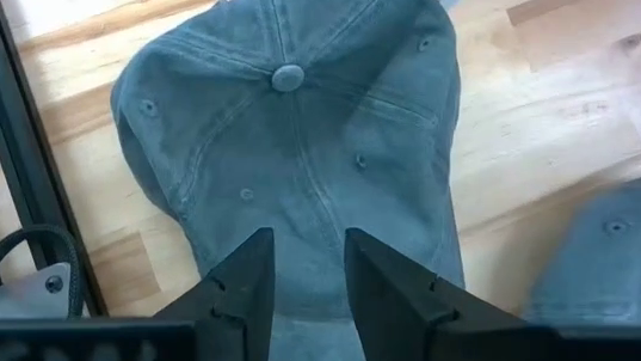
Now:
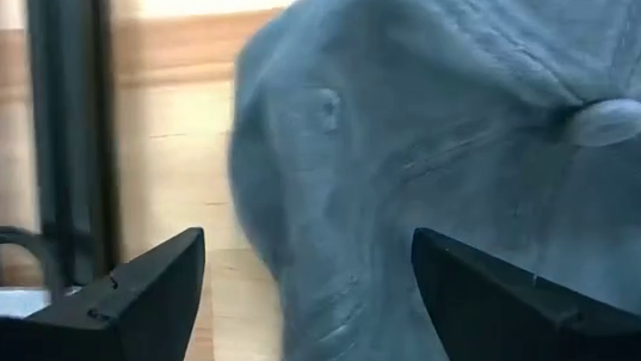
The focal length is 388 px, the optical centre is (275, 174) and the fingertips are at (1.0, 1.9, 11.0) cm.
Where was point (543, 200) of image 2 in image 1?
[296, 125]
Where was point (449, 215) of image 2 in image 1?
[250, 148]
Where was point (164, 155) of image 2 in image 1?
[91, 176]
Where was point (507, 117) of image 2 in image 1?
[249, 89]
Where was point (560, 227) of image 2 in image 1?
[309, 136]
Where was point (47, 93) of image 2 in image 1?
[8, 153]
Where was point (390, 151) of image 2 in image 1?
[201, 123]
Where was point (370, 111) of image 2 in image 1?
[180, 106]
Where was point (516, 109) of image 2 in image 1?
[249, 84]
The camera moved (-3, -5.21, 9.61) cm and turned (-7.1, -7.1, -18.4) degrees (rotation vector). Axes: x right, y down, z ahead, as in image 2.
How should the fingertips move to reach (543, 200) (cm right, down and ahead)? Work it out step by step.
Same point in image 1: (296, 125)
Lens distortion: small
Without the rotation = (296, 125) rotated by (7.1, 7.1, 18.4) degrees = (368, 92)
Disparity in x = 368 − 543 = -175 px
Pixels from centre = 368 − 275 = 93 px
Depth = (focal length × move right − pixels from centre × move ahead) / disparity = (388 × (-3) − 93 × 9.61) / (-175) = (-1164 − 893.73) / (-175) = -2057.73 / (-175) = 11.8 cm
Right of the camera = (x − centre x) × depth / focal length = (543 − 275) × 11.8 / 388 = 8.2 cm
Down from the camera = (y − centre y) × depth / focal length = (200 − 174) × 11.8 / 388 = 0.8 cm
Offset = (right, down, depth) − fingertips = (8.2, 0.8, 11.8) − (1.0, 1.9, 11.0) = (7.2, -1.1, 0.8) cm
Is that point where the fingertips would close? no
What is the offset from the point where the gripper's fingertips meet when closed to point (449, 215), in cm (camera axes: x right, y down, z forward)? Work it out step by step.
Same point in image 1: (250, 148)
Lens distortion: small
Without the rotation = (250, 148) rotated by (7.1, 7.1, 18.4) degrees = (315, 101)
Disparity in x = 315 − 449 = -134 px
Pixels from centre = 315 − 275 = 40 px
Depth = (focal length × move right − pixels from centre × move ahead) / disparity = (388 × (-3) − 40 × 9.61) / (-134) = (-1164 − 384.4) / (-134) = -1548.4 / (-134) = 11.6 cm
Right of the camera = (x − centre x) × depth / focal length = (449 − 275) × 11.6 / 388 = 5.2 cm
Down from the camera = (y − centre y) × depth / focal length = (215 − 174) × 11.6 / 388 = 1.2 cm
Offset = (right, down, depth) − fingertips = (5.2, 1.2, 11.6) − (1.0, 1.9, 11.0) = (4.2, -0.7, 0.6) cm
Is that point where the fingertips would close? maybe
